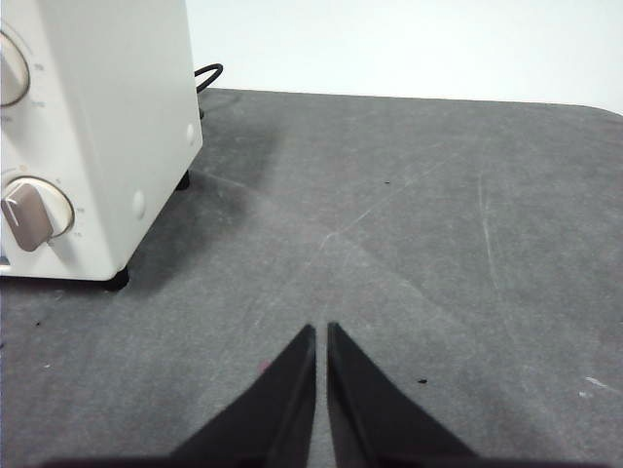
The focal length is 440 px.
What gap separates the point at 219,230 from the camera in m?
0.357

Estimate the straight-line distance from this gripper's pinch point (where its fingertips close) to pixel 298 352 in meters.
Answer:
0.023

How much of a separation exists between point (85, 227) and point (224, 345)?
102 millimetres

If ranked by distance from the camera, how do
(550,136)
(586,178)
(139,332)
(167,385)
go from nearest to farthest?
(167,385) < (139,332) < (586,178) < (550,136)

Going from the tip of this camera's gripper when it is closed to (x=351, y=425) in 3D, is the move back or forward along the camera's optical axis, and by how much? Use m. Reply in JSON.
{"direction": "back", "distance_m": 0.043}

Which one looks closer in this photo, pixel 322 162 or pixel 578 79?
pixel 322 162

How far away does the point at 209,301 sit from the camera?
0.290 metres

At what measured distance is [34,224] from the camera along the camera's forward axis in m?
0.227

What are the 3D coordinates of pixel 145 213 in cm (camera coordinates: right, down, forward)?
(-11.6, -1.3, 29.5)

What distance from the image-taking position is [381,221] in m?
0.378

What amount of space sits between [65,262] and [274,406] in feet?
0.738

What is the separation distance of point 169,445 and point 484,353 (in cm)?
18.0

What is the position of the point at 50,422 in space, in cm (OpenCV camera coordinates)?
(-13.2, 9.3, 21.6)

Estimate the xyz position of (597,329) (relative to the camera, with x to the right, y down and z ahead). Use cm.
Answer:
(17.8, 6.2, 28.3)

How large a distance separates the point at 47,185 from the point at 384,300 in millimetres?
209

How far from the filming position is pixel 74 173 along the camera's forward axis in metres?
0.224

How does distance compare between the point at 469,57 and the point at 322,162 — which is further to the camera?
the point at 469,57

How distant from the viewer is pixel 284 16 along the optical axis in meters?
0.604

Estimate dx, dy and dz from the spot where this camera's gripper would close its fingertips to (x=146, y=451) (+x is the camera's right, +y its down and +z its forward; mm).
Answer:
(-82, 73, 83)

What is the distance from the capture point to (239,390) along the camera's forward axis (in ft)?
0.775

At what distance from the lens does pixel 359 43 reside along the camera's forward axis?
619 millimetres

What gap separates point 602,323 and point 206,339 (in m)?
0.253

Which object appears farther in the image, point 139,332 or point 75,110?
point 139,332

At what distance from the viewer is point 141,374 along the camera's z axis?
0.242 metres

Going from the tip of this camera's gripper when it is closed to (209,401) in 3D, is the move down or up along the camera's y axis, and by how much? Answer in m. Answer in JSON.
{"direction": "down", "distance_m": 0.058}

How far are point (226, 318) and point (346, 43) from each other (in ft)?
1.568

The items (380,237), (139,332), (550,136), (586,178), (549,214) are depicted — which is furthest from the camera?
(550,136)
